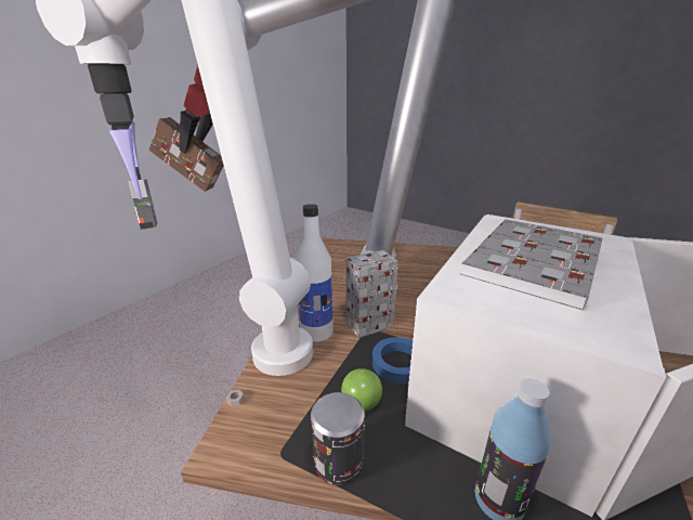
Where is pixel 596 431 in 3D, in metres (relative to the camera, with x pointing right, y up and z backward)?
(0.296, -0.204, -0.421)

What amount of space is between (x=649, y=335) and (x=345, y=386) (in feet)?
1.390

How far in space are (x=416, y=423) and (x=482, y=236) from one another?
14.24 inches

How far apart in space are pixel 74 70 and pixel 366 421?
2396mm

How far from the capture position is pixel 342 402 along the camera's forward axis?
1.652 feet

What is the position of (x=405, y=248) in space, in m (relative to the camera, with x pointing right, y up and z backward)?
(0.204, 0.039, -1.230)

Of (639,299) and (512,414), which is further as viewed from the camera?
(639,299)

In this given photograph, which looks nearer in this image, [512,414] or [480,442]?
[512,414]

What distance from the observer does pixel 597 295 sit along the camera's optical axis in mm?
499

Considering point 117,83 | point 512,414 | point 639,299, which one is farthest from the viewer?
point 117,83

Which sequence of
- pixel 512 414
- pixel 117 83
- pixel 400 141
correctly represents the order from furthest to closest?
pixel 400 141 → pixel 117 83 → pixel 512 414

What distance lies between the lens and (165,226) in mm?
2575

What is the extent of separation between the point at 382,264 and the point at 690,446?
0.517 m

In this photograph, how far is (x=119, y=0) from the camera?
1.685ft

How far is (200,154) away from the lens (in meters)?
0.892

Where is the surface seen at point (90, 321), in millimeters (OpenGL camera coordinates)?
(-1675, -400, -2324)

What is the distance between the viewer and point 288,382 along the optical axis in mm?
683

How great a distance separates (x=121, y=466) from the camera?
56.96 inches

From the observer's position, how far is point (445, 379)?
512 millimetres

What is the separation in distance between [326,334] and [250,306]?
210 millimetres

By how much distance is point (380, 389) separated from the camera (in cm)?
60.9

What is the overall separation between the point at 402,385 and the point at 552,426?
10.86 inches
